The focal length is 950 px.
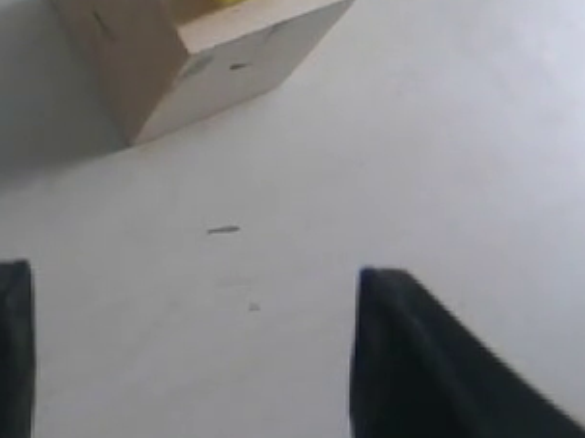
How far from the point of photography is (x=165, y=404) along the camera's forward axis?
347mm

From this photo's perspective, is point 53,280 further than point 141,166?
No

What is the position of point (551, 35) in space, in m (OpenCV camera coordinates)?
(0.130, -0.093, 0.490)

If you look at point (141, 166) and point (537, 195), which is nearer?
point (141, 166)

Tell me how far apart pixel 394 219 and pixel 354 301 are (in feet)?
0.144

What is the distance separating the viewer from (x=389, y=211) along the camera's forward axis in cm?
41.4

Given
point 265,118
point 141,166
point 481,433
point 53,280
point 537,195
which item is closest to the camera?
point 481,433

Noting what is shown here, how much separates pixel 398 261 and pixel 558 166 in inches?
4.12

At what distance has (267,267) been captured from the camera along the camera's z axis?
0.382 metres

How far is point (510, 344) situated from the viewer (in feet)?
1.359

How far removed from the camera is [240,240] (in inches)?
14.98

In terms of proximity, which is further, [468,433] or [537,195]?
[537,195]

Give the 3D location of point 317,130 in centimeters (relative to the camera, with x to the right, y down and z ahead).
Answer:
(1.1, -3.8, 41.4)

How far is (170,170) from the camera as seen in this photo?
1.244ft

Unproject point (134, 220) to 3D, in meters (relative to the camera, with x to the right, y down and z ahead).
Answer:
(-0.061, 0.001, 0.365)

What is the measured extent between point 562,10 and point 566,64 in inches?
1.33

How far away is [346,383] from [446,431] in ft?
0.953

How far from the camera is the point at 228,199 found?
0.385 metres

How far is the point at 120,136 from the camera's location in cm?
37.6

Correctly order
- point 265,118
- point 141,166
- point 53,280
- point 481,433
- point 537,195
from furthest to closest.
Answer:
point 537,195 > point 265,118 > point 141,166 > point 53,280 > point 481,433

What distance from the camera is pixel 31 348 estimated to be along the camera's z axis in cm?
11.7

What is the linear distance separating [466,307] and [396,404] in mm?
312
